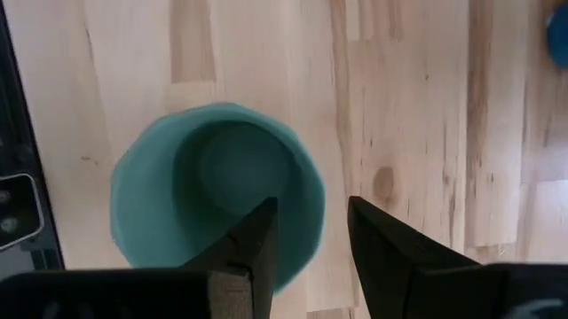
What's the distance from the claw tips to the green mug at (217, 158)? Answer in cm. Tell me briefly.
Answer: 12.2 cm, roughly.
